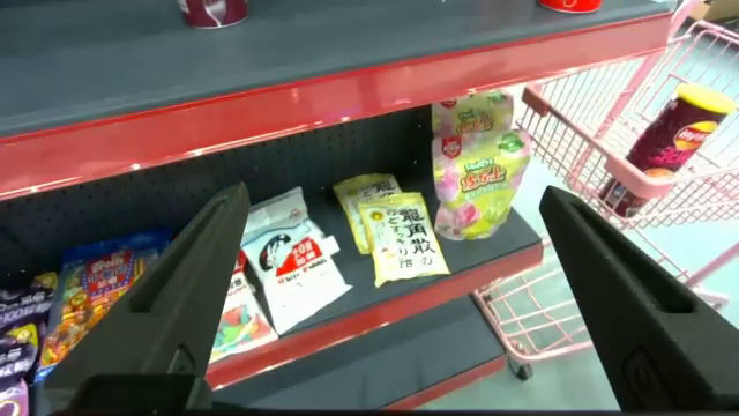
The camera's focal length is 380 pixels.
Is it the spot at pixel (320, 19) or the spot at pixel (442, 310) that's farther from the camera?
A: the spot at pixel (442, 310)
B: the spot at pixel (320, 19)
A: the spot at pixel (442, 310)
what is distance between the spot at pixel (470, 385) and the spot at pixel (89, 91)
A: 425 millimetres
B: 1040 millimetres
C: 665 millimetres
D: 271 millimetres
B: 1040 millimetres
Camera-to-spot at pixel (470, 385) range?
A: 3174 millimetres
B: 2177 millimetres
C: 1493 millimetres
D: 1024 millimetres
D: 1024 millimetres
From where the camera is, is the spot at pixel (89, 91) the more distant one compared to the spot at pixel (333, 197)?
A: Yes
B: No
B: No
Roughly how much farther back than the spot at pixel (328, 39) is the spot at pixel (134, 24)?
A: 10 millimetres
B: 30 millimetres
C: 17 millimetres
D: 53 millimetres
D: 53 millimetres
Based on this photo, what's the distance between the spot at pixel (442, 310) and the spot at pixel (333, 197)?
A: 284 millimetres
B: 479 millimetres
B: 479 millimetres
